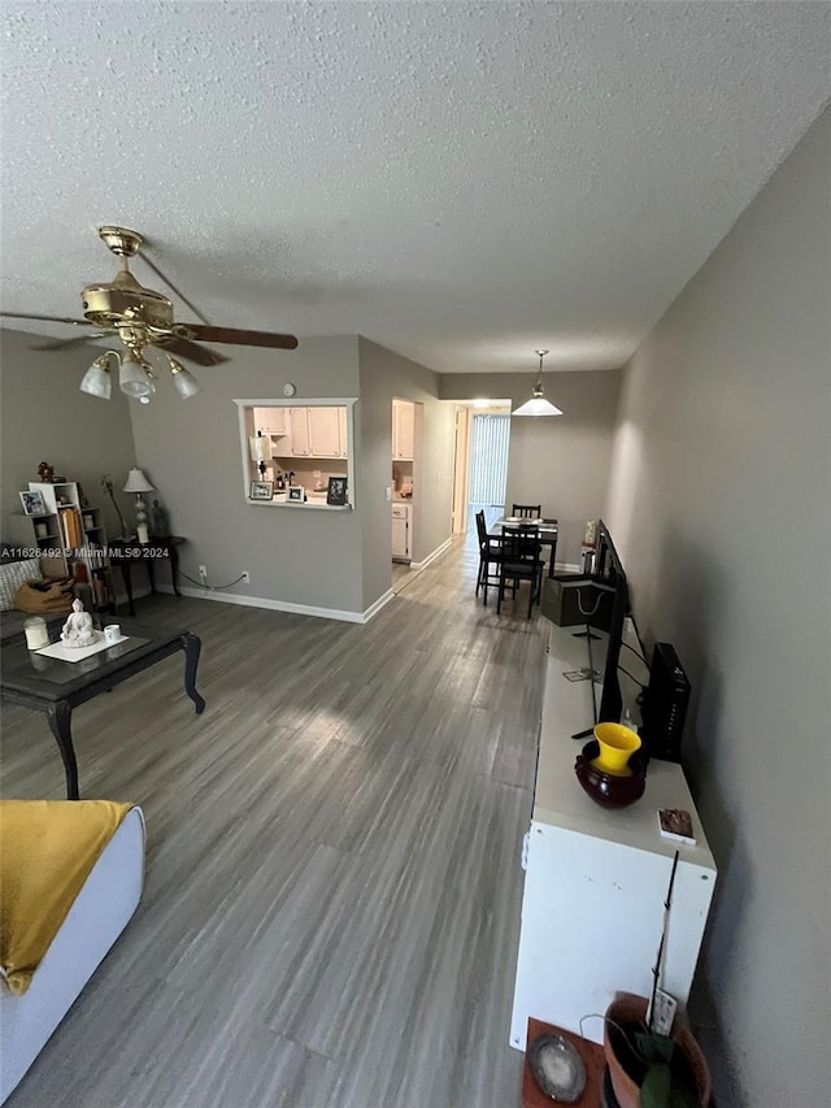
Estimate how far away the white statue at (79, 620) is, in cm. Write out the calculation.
Edges: (76, 598), (76, 648)
Actual size: about 28.6 cm
Size in pixels = 648 - 598 = 50 px
Focal length: about 450 px
Distance from the camera = focal length * actual size / size in pixels = 450 * 28.6 / 50 = 257.4 cm
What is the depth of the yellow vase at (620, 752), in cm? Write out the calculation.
Edges: (617, 723), (617, 776)
Actual size: about 14.9 cm
Size in pixels = 776 - 723 = 53 px
Distance from the camera = focal length * actual size / size in pixels = 450 * 14.9 / 53 = 126.5 cm
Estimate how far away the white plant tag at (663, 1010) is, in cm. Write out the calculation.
Edges: (665, 992), (656, 1034)
Actual size: about 10.7 cm
Size in pixels = sqrt((665 - 656)^2 + (1034 - 992)^2) = 43 px
Distance from the camera = focal length * actual size / size in pixels = 450 * 10.7 / 43 = 112.0 cm
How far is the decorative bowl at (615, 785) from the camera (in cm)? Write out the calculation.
Edges: (575, 774), (646, 774)
Actual size: about 19.1 cm
Size in pixels = 646 - 575 = 71 px
Distance from the camera = focal length * actual size / size in pixels = 450 * 19.1 / 71 = 121.1 cm
